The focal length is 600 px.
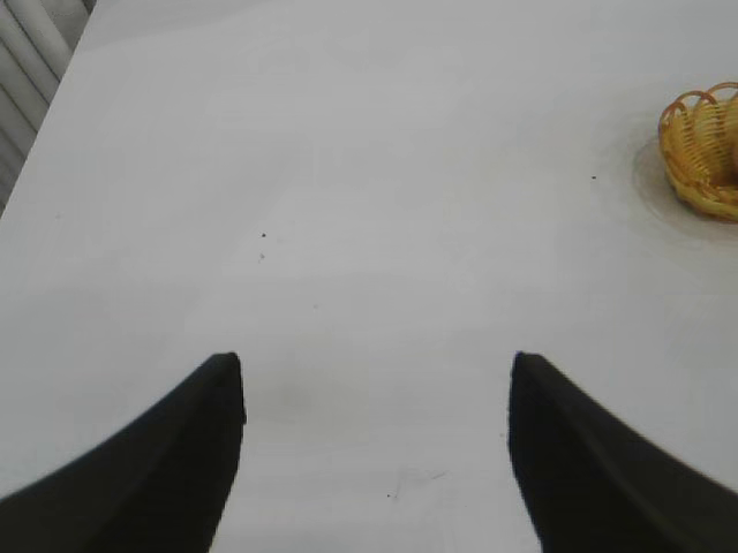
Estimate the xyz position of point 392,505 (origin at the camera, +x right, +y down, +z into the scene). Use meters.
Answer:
(0.009, 0.135, 0.330)

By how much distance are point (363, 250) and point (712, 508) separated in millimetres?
363

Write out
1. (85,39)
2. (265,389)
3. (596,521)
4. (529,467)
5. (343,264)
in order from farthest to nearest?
(85,39) → (343,264) → (265,389) → (529,467) → (596,521)

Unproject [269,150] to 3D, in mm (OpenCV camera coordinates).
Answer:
(-88, -91, 488)

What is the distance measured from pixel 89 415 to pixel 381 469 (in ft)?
0.59

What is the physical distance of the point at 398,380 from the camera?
0.37m

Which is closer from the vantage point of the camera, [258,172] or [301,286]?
[301,286]

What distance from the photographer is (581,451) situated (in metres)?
0.09

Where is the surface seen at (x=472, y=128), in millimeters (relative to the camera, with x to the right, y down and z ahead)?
(80, -111, 498)

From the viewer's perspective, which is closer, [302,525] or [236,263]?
[302,525]

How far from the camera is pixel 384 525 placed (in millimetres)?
324

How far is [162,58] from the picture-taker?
0.56 m

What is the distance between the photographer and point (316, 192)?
46.1 cm

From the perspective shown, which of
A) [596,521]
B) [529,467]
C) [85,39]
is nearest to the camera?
[596,521]

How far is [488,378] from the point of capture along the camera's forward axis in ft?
1.22

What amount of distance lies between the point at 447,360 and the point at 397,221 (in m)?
0.12

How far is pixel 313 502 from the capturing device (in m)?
0.33

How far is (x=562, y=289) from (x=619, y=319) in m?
0.04

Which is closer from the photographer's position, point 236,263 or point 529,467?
point 529,467

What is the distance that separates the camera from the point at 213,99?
525 mm

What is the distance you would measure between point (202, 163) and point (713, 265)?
1.270 feet

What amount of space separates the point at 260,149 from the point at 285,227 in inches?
3.40

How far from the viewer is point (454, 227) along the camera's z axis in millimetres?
439
